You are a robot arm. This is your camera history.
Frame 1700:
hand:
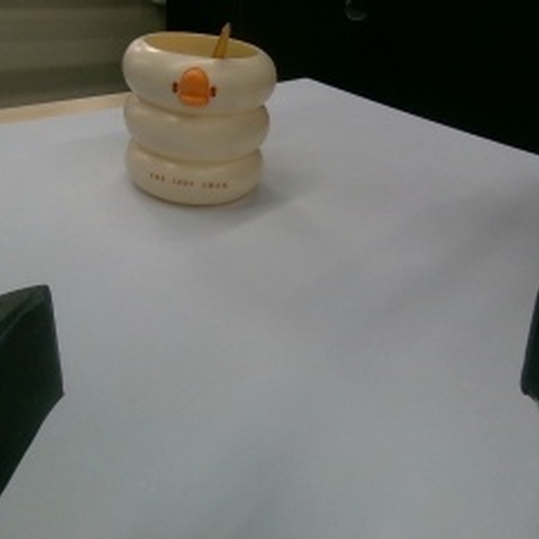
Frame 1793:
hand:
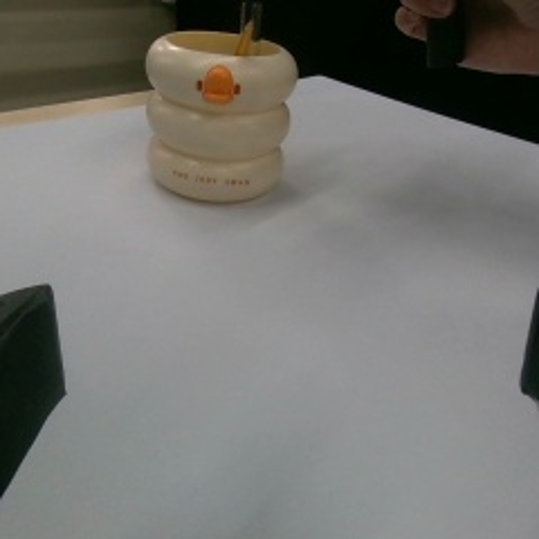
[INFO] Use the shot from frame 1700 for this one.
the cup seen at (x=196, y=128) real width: 0.098m.
